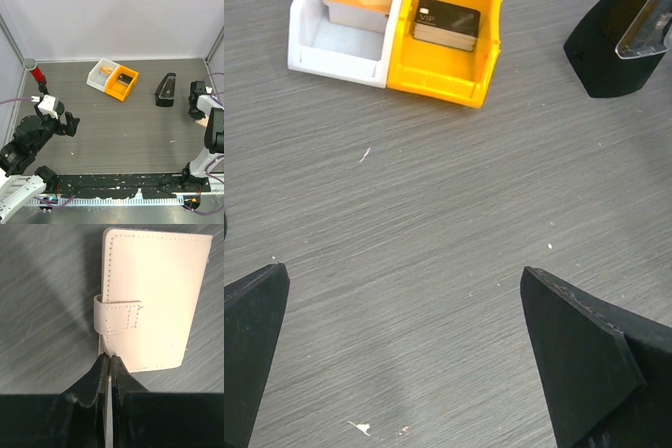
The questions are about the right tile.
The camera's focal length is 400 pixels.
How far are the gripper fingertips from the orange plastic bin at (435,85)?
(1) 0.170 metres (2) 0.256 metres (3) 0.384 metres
3
